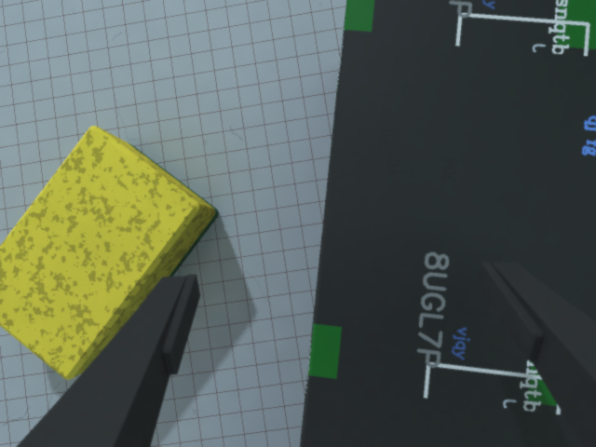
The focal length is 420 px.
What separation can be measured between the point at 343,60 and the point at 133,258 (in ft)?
0.369

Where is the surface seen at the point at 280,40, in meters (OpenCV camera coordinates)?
(-0.009, -0.092, 0.212)

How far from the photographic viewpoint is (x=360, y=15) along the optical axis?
139 millimetres

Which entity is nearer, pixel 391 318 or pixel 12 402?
pixel 391 318

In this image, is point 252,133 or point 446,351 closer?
point 446,351

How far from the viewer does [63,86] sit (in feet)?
0.711

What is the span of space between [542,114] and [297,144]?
10.8cm

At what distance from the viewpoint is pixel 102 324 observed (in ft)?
0.565

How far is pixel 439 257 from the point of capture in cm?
13.3

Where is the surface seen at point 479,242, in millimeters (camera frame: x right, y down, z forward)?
(57, 6, 133)

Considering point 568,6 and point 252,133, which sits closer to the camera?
point 568,6

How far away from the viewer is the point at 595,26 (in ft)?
0.442

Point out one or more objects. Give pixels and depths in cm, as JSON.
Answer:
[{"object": "sponge", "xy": [94, 250], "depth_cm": 17.4}, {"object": "box", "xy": [440, 199], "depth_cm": 13.4}]

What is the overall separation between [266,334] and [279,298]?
1.9cm

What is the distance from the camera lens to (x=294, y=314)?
205 millimetres

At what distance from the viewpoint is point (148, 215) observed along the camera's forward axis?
17.3 cm

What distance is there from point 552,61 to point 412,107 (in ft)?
0.154

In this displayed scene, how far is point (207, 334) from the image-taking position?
0.206m
